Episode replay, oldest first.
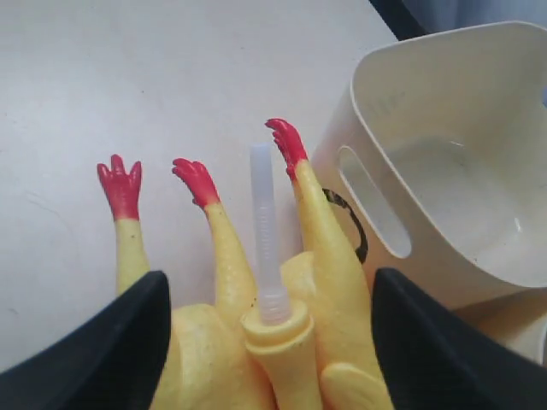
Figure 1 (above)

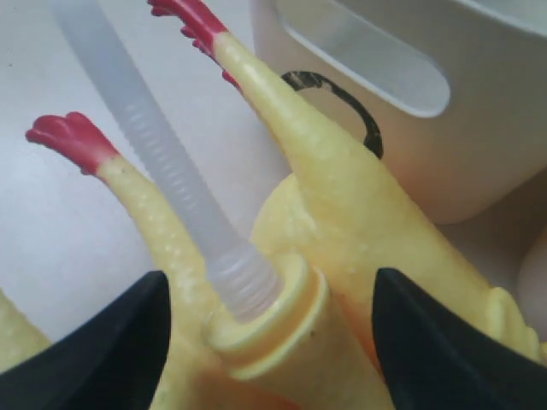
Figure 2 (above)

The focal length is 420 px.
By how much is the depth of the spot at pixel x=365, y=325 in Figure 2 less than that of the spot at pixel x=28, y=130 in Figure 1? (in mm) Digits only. 215
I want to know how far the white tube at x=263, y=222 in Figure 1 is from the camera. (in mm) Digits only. 230
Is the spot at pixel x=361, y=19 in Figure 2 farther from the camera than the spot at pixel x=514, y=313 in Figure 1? No.
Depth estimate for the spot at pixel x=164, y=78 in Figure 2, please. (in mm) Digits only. 281
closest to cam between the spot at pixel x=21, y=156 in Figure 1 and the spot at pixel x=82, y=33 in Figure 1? spot at pixel x=21, y=156 in Figure 1
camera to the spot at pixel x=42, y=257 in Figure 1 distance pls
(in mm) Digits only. 304
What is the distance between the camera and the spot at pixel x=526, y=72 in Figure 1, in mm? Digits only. 384
